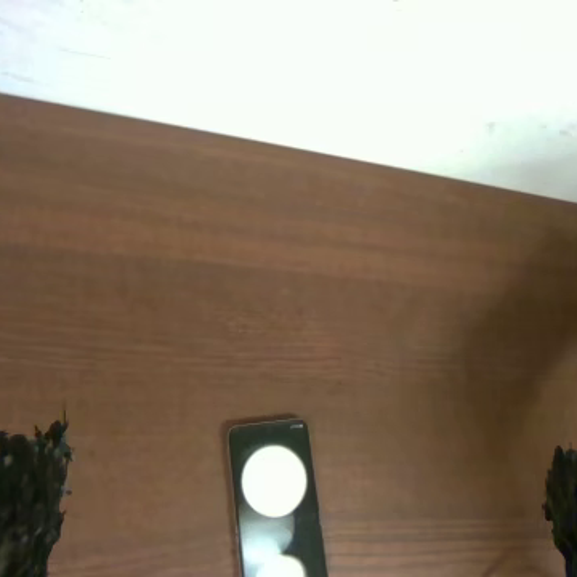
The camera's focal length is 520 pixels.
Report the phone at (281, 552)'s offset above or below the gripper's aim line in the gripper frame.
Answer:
303 millimeters down
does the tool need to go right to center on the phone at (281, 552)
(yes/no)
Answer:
no
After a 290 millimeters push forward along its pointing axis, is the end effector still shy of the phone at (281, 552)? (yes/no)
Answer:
no
